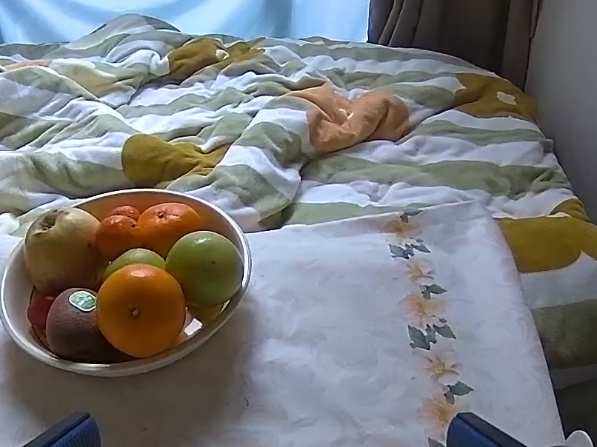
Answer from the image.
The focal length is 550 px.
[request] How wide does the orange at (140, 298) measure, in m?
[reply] Roughly 0.057 m.
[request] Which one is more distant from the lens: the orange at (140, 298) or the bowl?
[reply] The bowl.
